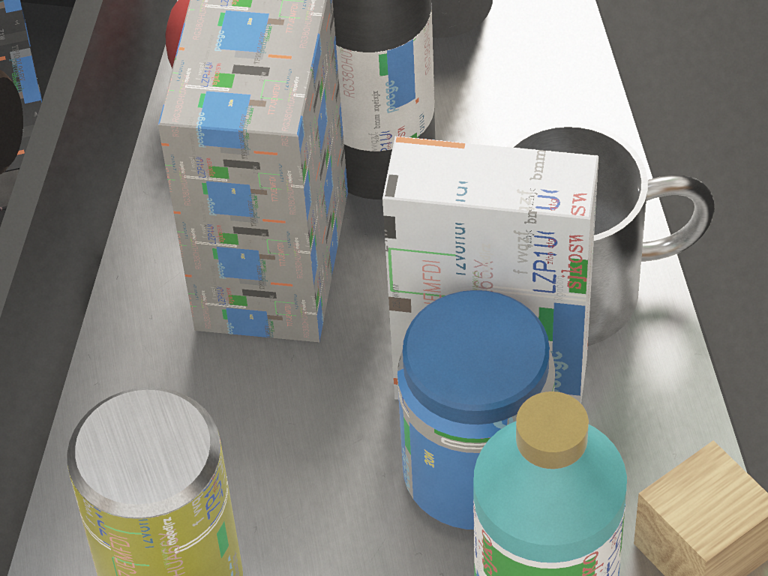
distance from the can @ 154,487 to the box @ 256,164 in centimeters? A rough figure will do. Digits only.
17
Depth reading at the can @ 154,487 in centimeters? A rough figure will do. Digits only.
99
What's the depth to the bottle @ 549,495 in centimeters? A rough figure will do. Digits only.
98
